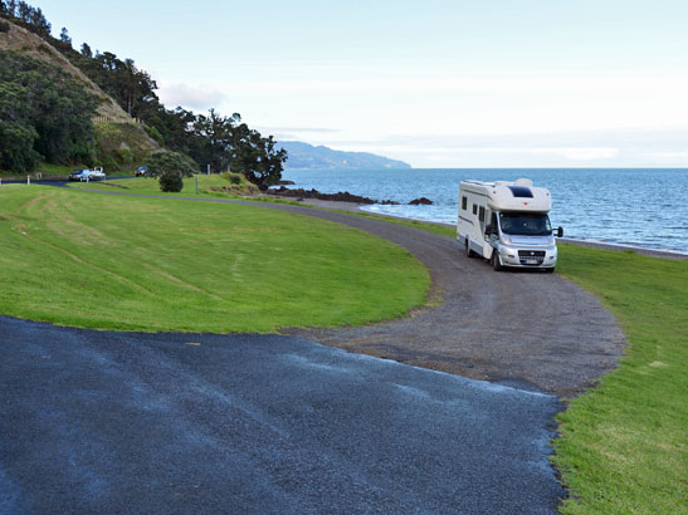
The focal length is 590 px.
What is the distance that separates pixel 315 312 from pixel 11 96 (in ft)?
240

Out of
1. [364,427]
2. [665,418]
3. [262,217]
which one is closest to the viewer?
[364,427]

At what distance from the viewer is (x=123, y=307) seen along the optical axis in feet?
45.2

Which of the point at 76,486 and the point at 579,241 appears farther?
the point at 579,241

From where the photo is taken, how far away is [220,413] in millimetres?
6750

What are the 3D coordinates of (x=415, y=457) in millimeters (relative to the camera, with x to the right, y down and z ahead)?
(729, 2048, 6052)

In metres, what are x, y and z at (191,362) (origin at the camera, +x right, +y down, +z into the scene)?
(-2.31, 1.59, 8.87)

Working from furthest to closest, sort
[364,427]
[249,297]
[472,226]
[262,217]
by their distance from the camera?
1. [262,217]
2. [472,226]
3. [249,297]
4. [364,427]

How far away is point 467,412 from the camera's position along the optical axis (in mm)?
7683

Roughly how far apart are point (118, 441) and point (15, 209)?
3507cm

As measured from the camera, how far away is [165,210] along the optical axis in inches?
1720

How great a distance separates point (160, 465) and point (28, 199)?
42257mm

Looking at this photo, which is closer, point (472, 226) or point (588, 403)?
point (588, 403)

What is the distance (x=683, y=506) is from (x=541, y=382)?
13.7ft

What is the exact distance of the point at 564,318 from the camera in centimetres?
1702

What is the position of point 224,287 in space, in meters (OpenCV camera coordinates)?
(-3.91, 0.97, 19.14)

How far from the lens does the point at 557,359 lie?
11786mm

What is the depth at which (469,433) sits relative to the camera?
6.91 m

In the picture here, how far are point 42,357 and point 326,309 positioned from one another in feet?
29.6

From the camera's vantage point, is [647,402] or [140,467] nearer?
[140,467]

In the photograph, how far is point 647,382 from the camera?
34.4ft

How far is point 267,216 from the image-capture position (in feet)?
147

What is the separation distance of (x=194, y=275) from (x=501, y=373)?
13.2 meters
